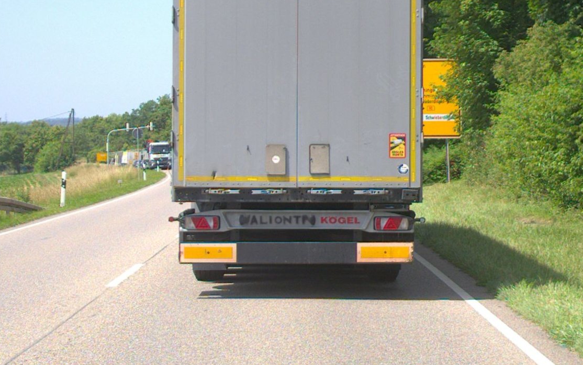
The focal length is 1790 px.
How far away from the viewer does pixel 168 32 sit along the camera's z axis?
17.5 m

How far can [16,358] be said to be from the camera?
13.2 m

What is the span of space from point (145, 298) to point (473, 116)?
168ft

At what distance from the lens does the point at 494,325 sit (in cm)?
1589

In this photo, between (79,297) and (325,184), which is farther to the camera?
(79,297)

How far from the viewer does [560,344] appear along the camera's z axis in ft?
47.5

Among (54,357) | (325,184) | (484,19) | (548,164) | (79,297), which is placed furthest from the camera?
(484,19)

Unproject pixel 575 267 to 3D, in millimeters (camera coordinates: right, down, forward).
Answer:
(3609, 1077, 22750)

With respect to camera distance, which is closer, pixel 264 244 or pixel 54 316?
pixel 54 316

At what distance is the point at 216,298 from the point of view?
59.8 feet

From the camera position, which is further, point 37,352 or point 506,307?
point 506,307

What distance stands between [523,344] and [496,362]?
1.32 metres

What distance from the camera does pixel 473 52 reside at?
6191 centimetres

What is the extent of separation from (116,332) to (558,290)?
222 inches

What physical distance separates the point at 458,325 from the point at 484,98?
147ft

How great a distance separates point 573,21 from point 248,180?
30.8m

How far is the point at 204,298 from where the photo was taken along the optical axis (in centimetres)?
1823

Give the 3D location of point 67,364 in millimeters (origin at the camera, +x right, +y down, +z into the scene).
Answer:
(-1597, 1293, 12819)

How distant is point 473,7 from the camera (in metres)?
60.0

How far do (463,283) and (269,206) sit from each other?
2429 mm

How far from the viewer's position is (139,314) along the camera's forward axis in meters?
16.6

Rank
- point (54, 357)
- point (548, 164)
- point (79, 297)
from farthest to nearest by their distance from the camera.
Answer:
point (548, 164)
point (79, 297)
point (54, 357)

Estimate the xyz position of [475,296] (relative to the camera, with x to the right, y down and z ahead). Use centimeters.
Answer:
(196, 120, 1905)
